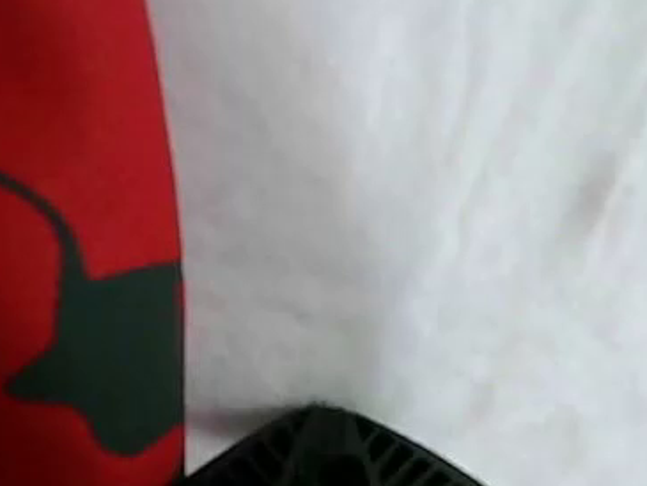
[request] How far off is the point at <137, 407> from whoever took this picture? (in millimeters)
[reply] Maybe 107 millimeters.
[request] Range to the point at <128, 329>? (in millimeters)
[reply] Looks like 106 millimeters.
[request] Tell me the distance between the camera and the point at <62, 167>. (in millimeters)
[reply] Somewhere near 101 millimeters.
